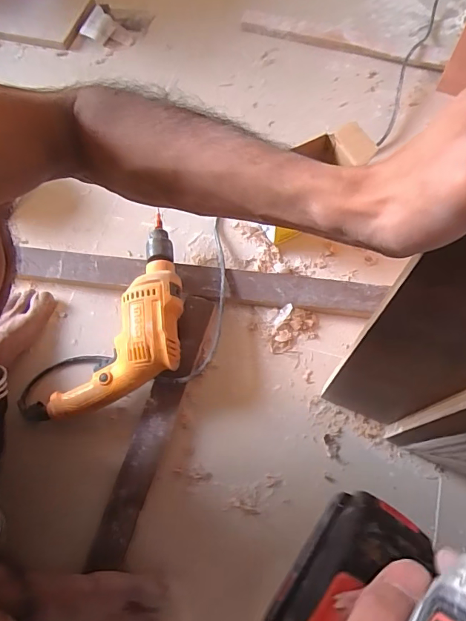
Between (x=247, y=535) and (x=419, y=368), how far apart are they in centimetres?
33.1

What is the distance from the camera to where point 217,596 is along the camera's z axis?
1.733 feet

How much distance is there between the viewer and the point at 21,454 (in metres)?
0.612

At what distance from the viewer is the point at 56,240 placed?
0.750m

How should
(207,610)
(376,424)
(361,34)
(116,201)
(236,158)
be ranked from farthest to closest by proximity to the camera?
1. (361,34)
2. (116,201)
3. (376,424)
4. (207,610)
5. (236,158)

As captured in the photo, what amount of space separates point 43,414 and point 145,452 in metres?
0.164

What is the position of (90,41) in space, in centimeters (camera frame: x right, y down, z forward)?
(-30.6, -58.1, 91.1)

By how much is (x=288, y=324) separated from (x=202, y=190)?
0.409 m

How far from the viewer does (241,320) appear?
0.667 m

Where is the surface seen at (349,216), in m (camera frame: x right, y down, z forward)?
(0.057, -0.046, 0.207)

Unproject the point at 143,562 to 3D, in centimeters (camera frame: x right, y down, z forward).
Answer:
(-11.6, 32.6, 54.7)

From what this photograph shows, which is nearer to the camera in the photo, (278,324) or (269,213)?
(269,213)

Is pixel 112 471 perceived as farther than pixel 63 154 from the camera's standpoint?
Yes

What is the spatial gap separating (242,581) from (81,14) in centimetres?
112.8

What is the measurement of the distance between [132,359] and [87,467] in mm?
182

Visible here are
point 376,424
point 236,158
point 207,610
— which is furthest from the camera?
point 376,424

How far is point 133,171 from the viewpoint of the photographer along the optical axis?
0.293 m

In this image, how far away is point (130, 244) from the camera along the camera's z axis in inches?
28.59

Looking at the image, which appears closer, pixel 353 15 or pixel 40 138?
pixel 40 138

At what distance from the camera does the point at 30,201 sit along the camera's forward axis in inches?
30.88

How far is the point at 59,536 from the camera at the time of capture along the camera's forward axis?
574 mm

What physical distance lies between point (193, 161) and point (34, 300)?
0.509m

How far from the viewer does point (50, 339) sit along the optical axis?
2.194 ft
